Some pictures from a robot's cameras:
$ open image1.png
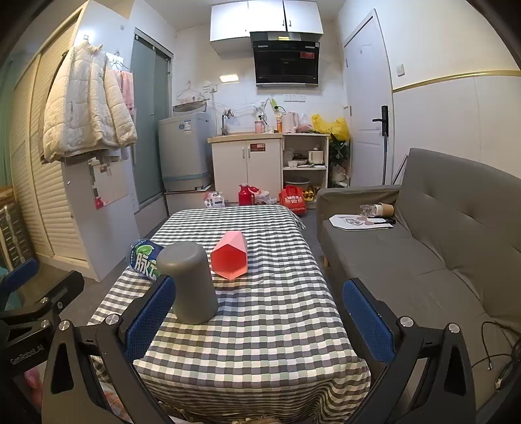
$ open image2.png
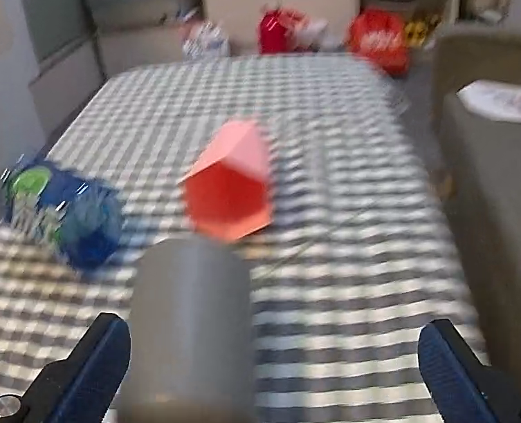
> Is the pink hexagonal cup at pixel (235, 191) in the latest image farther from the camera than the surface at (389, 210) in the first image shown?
Nope.
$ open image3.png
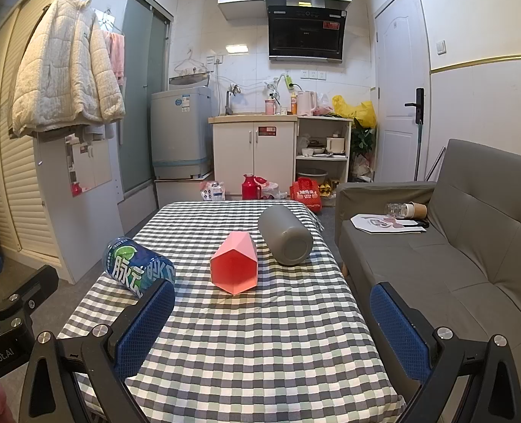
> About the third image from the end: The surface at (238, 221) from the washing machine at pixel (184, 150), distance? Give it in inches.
62.9
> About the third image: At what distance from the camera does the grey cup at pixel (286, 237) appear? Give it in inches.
13.6
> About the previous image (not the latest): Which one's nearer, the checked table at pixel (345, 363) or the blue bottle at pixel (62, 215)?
checked table
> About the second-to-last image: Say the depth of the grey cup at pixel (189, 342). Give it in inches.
7.0
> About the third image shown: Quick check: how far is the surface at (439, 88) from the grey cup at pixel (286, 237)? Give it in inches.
54.4
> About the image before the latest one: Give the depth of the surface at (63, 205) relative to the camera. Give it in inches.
10.8
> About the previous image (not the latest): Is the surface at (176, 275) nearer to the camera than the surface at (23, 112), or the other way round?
surface at (176, 275)
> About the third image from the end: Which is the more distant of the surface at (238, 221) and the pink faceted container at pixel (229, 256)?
surface at (238, 221)
